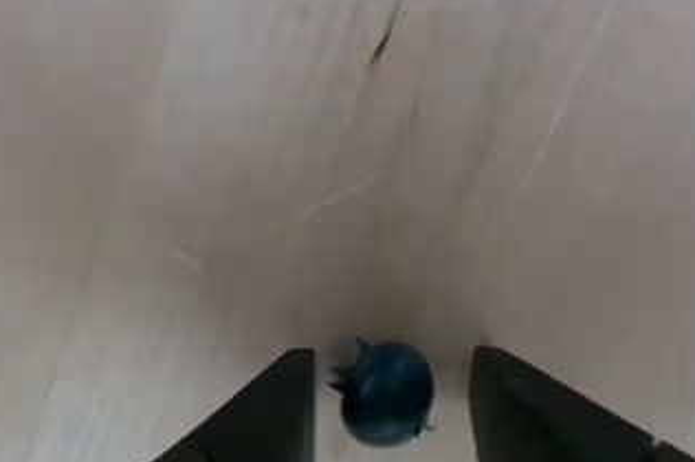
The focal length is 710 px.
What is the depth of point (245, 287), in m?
0.109
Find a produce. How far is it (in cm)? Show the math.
Position in the image: (385, 394)
Edges: (378, 447), (385, 342)
Apparent size = √((385 − 378)² + (447 − 342)²) = 105 px
True size ≈ 1.5 cm
Depth = focal length × true size ÷ apparent size = 710 × 1.5 ÷ 105 = 10.1 cm
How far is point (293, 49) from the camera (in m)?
0.100
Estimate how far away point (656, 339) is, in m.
0.108
